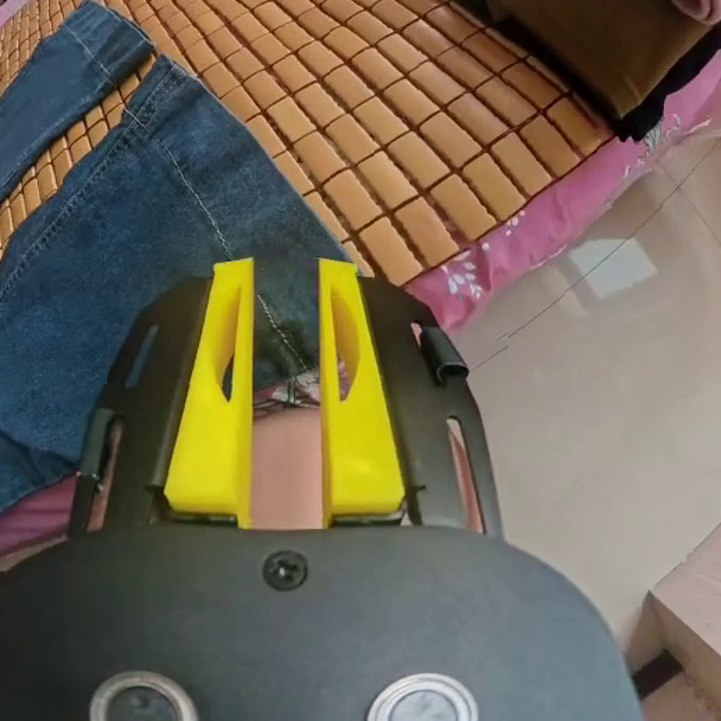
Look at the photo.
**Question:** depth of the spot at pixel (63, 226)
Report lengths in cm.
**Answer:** 23.1

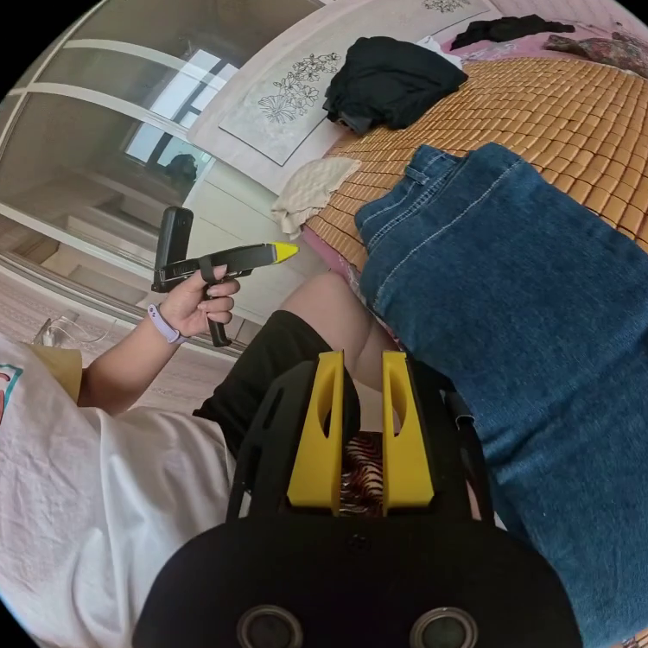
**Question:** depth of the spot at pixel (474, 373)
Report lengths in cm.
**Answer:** 17.8

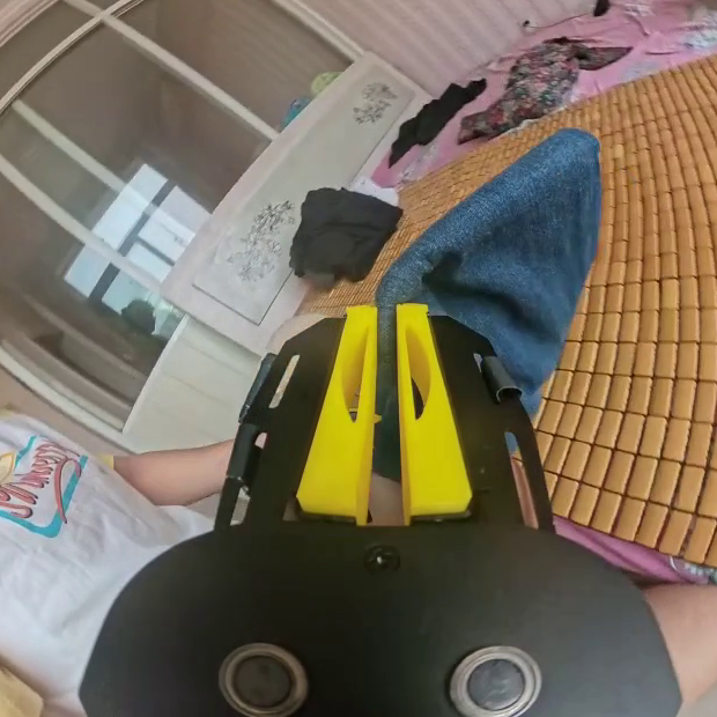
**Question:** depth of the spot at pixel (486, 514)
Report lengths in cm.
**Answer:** 5.9

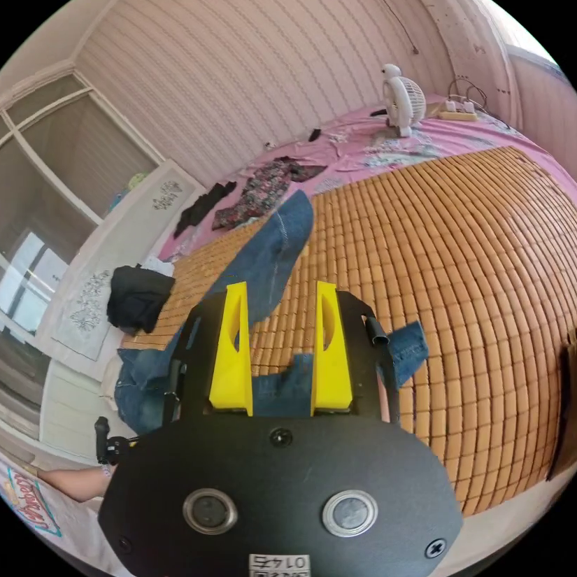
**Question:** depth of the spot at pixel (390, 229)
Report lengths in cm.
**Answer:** 38.7

